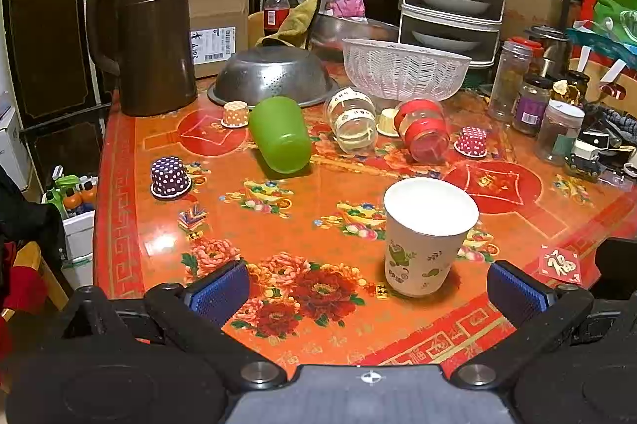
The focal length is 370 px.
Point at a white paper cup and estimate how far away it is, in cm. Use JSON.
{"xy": [431, 216], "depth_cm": 26.4}
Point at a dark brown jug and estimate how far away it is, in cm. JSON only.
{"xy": [152, 64], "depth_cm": 52.8}
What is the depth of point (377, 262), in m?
0.335
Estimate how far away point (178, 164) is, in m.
0.379
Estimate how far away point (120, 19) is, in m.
0.469
